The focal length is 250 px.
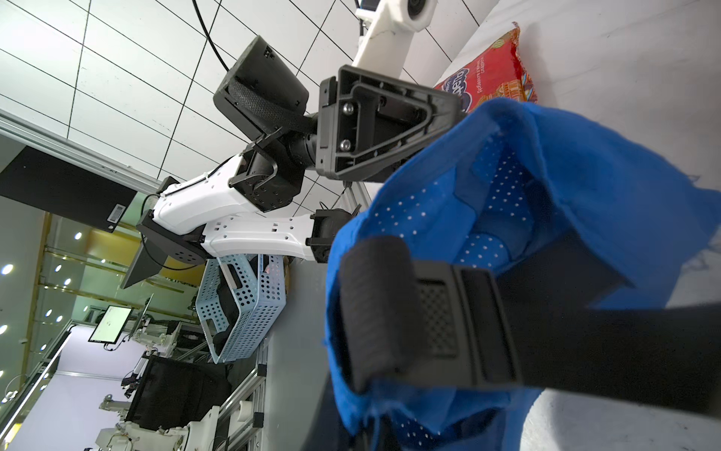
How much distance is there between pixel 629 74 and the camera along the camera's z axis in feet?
0.916

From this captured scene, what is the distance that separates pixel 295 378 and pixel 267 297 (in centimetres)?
20.2

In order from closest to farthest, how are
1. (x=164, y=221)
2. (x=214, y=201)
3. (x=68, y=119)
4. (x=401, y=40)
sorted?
(x=401, y=40), (x=214, y=201), (x=164, y=221), (x=68, y=119)

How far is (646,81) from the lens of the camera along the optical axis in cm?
26.4

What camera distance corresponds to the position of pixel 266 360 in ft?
2.383

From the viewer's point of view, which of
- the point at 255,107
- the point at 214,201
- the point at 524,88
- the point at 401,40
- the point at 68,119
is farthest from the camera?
the point at 68,119

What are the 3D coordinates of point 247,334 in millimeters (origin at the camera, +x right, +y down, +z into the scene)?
(-296, 292, 726)

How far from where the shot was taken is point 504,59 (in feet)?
1.283

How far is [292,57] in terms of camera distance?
52.7cm

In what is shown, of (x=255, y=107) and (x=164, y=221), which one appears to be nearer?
(x=255, y=107)

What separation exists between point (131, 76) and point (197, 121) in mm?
126

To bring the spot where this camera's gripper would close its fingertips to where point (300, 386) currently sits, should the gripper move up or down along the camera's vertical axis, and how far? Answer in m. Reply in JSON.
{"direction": "down", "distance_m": 0.273}

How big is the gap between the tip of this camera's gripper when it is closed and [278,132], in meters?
0.213

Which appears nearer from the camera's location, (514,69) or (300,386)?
(514,69)

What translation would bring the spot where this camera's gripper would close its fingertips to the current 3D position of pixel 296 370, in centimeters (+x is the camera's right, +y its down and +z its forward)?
(-12.6, 26.1, 48.8)

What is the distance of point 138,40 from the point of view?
0.463m

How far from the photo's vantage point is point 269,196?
0.964 ft

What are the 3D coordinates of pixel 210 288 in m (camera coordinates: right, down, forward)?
(-0.447, 0.187, 0.810)

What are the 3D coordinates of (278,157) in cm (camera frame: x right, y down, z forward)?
(-7.5, -6.6, 26.3)

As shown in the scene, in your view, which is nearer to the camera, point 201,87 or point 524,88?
point 524,88

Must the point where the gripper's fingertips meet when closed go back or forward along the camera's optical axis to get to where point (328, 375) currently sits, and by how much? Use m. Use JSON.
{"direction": "back", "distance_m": 0.017}

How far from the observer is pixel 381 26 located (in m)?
0.167

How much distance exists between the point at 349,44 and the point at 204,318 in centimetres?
82.7

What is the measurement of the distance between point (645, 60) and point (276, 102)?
39.3 cm

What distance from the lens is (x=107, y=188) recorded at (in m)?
0.681

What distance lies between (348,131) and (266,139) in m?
0.113

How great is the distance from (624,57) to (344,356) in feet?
1.452
